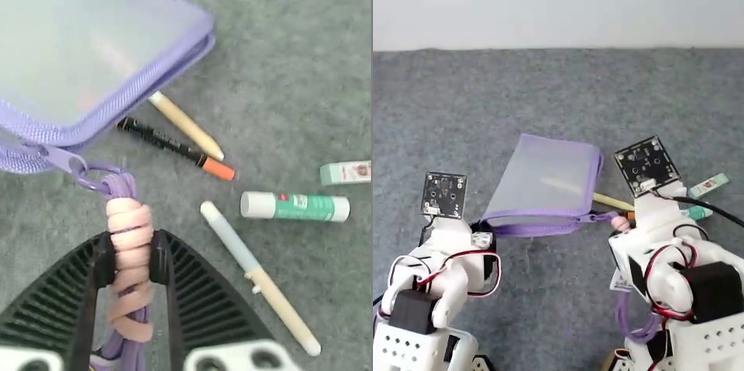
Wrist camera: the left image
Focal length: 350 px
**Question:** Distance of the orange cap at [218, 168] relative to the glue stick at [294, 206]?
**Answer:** 6.1 cm.

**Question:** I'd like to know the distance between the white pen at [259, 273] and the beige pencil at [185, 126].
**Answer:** 12.5 cm.

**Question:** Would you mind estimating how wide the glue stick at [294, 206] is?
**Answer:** 1.9 cm.

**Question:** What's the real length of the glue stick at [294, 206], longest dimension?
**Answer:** 8.1 cm.

